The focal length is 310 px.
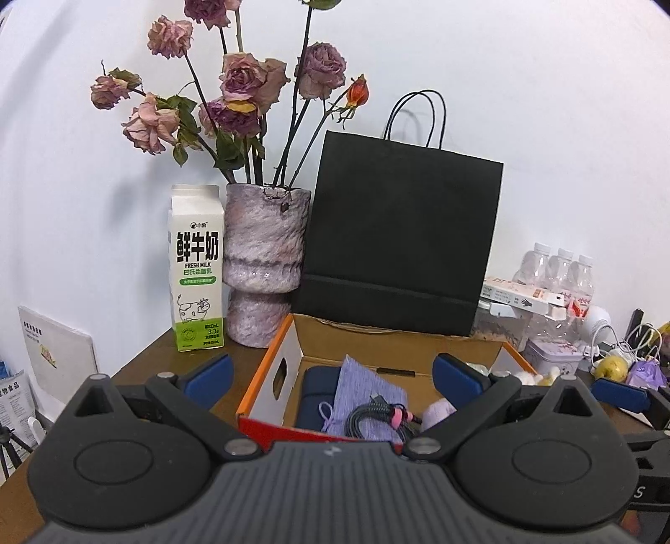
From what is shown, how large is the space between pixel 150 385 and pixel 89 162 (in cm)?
72.2

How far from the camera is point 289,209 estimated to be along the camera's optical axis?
1.350ft

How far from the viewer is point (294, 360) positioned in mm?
398

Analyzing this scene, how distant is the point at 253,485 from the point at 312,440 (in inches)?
7.19

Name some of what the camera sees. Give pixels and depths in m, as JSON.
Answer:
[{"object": "milk carton", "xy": [196, 268], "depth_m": 0.390}, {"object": "brown counter", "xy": [138, 368], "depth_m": 0.345}, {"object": "open cardboard box", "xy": [268, 368], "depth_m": 0.298}]

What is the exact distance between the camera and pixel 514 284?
460 mm

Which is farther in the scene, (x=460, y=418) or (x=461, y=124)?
(x=461, y=124)

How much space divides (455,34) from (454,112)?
0.169 metres

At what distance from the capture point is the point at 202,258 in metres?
0.391

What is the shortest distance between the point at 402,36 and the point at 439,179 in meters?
0.302

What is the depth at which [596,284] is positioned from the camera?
50.5 centimetres

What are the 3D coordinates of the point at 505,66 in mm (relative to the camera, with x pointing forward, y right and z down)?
(415, 320, -397)

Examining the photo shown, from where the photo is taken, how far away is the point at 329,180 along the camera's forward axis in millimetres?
401

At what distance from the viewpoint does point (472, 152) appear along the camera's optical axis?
46.9cm

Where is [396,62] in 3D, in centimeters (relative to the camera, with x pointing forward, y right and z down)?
(43.7, 10.9, -37.6)

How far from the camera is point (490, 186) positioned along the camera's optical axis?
1.217 feet

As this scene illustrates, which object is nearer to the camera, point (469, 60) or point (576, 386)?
point (576, 386)

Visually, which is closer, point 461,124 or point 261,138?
point 261,138
